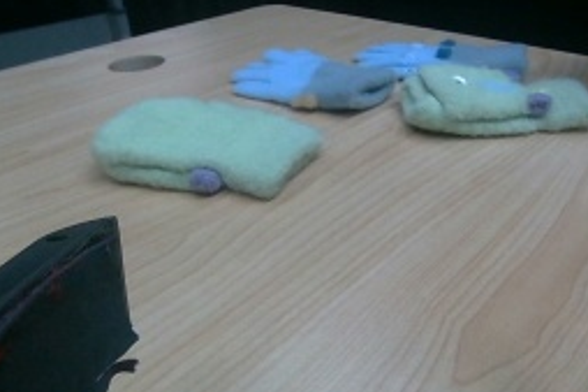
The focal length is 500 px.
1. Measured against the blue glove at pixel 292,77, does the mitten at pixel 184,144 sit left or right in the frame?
Left.
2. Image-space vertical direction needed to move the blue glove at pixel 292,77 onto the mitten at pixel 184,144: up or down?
Down.
